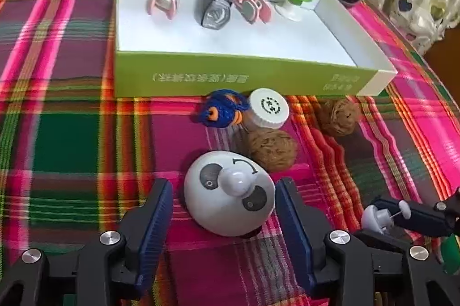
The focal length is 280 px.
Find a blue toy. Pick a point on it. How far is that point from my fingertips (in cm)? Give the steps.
Where the fingertips would meet: pixel (223, 186), depth ≈ 13.1 cm
Blue toy: pixel (222, 115), depth ≈ 15.3 cm
Forward = object depth − fingertip depth = 15.3 − 13.1 = 2.2 cm
Right of the fingertips ≈ -0.1 cm
Down from the fingertips ≈ -3.5 cm
Distance = √(forward² + right² + down²) = √(2.2² + (-0.1)² + (-3.5)²) = 4.1 cm
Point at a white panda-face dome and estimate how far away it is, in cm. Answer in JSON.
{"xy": [228, 197], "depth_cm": 12.0}
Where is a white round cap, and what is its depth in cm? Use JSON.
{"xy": [269, 108], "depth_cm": 16.3}
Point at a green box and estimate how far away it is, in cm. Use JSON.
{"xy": [246, 79], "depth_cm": 17.1}
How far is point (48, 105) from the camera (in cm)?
13.8
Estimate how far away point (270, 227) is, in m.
0.14
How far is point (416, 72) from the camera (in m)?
0.34
